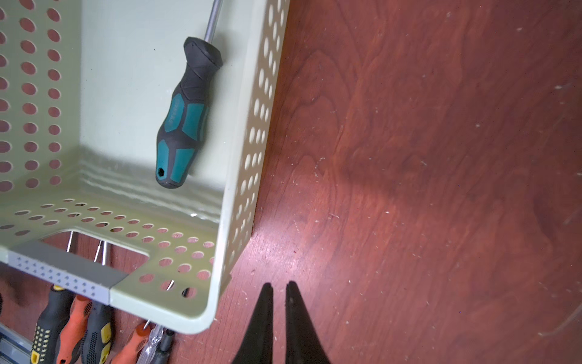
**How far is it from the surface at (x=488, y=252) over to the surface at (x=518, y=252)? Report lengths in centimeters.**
Straight line: 2 centimeters.

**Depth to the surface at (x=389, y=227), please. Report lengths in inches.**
I'd say 6 inches.

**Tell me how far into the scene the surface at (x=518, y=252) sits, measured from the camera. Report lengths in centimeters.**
Around 15 centimeters.

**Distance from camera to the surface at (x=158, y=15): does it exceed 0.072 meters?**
yes

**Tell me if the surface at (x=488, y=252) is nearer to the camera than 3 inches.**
no

